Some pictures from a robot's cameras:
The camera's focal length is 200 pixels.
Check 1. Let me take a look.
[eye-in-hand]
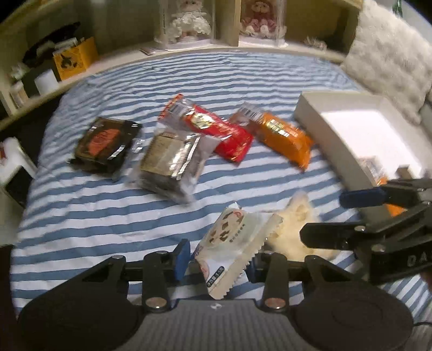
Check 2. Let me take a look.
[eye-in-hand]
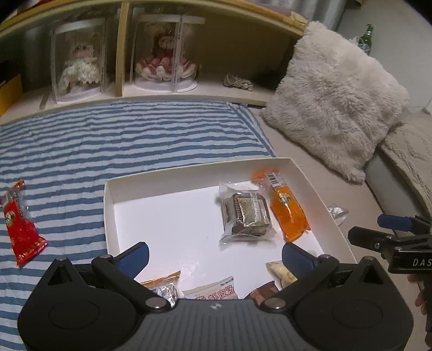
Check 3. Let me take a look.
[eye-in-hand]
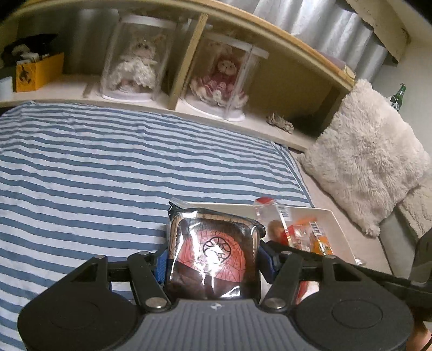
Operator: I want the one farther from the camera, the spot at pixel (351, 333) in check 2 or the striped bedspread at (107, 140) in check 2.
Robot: the striped bedspread at (107, 140) in check 2
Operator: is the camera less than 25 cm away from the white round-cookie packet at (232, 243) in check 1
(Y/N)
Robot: Y
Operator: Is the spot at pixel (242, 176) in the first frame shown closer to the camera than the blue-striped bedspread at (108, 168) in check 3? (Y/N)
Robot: Y
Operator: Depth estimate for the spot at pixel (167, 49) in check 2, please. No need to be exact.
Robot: approx. 44 cm
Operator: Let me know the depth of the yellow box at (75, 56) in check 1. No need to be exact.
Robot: approx. 35 cm
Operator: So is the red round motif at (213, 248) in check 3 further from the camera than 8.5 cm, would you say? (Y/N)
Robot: Y
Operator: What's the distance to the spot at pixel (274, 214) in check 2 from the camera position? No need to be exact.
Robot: approx. 33 cm
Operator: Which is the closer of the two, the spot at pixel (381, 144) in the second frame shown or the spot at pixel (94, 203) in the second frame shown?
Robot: the spot at pixel (94, 203) in the second frame shown
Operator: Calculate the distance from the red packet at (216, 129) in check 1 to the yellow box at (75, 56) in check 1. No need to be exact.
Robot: approx. 51 cm
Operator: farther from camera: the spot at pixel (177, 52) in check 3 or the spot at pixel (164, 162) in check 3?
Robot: the spot at pixel (177, 52) in check 3
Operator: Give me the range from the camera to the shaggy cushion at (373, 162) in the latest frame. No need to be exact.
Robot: approx. 41 cm
